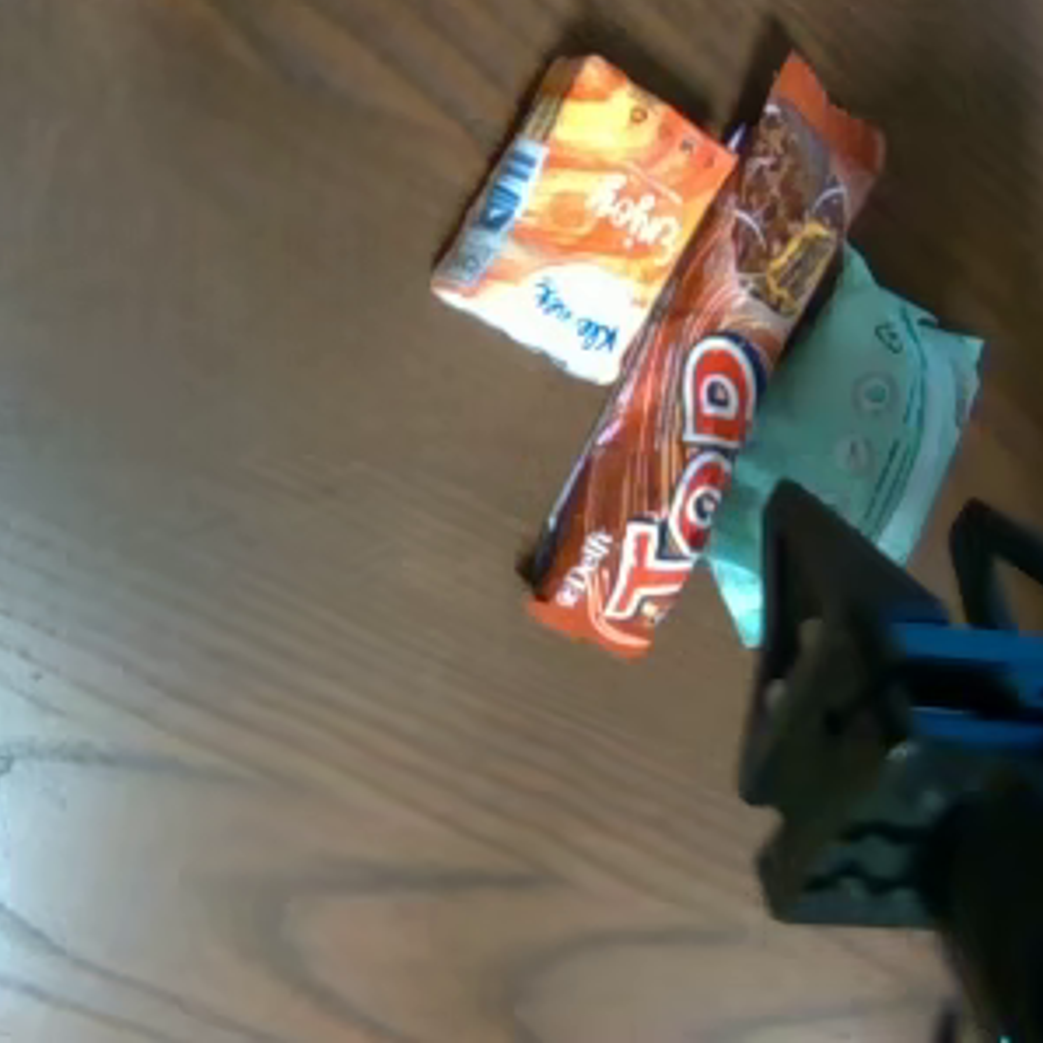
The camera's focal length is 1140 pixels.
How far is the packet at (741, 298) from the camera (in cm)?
33.0
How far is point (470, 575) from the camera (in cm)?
34.4
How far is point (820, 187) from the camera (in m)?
0.32
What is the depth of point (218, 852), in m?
0.34
